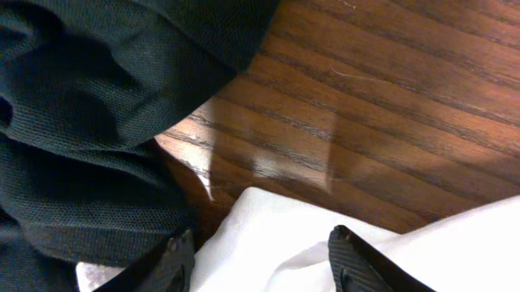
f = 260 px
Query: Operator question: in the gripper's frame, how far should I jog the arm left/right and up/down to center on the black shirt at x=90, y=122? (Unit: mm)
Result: To line the gripper up with the black shirt at x=90, y=122 in its own frame, it should move 54 mm left and 42 mm up.
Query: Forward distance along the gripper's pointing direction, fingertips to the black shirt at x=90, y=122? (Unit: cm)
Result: 0.7 cm forward.
